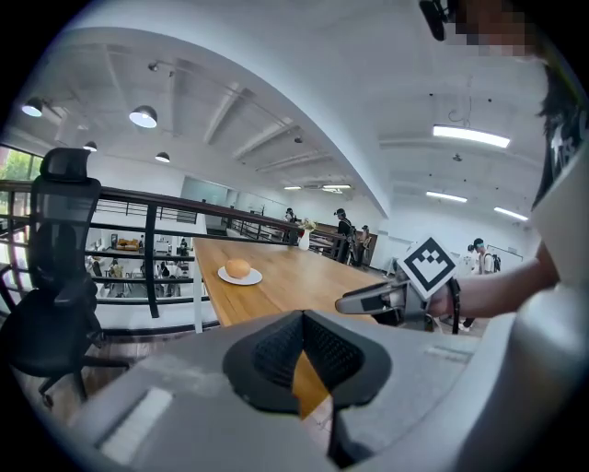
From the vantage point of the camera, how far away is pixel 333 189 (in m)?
5.334

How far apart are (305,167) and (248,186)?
9.580ft

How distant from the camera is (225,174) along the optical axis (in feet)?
17.961

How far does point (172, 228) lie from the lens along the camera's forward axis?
416.5 cm

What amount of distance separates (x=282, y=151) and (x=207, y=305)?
195.29 inches

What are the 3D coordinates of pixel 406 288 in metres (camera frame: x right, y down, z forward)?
(0.146, 0.067, 0.152)

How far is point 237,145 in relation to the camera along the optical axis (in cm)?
460.9

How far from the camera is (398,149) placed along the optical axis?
102.75 inches

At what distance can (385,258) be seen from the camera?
460.7cm

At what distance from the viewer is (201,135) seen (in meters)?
3.916

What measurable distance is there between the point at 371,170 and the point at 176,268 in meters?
5.968

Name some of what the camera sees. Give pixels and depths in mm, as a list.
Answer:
- bun (237, 267): 423 mm

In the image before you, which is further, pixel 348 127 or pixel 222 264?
pixel 348 127

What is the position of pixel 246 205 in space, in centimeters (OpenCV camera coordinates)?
(-237.9, -154.7, 625.1)

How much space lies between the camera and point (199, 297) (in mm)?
815

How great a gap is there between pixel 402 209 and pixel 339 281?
527.3 centimetres

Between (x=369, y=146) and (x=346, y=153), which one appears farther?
(x=369, y=146)

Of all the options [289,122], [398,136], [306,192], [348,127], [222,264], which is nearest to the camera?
[222,264]
